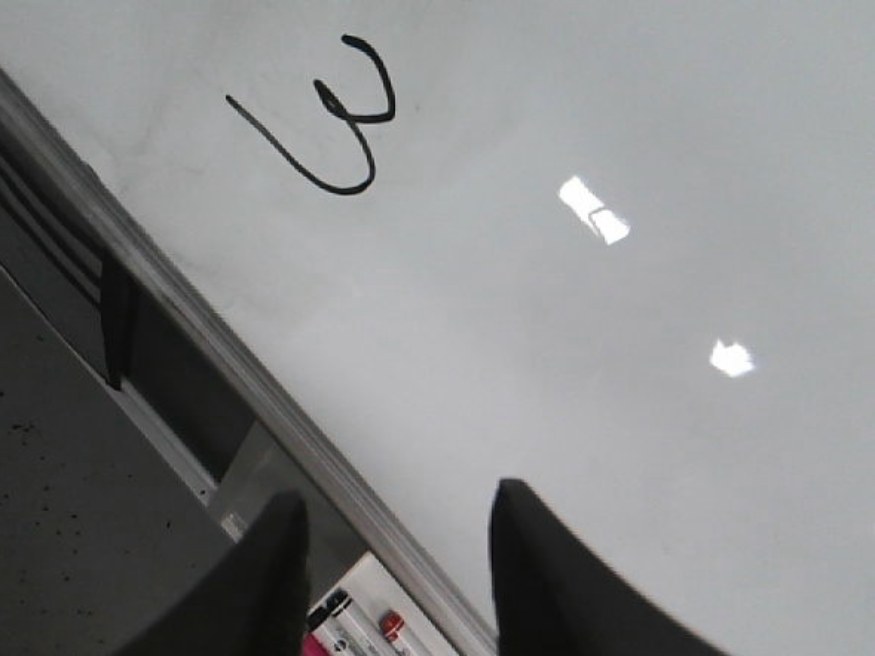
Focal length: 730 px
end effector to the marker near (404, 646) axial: 26.3 cm
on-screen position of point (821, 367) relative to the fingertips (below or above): above
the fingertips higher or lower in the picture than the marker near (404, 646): higher
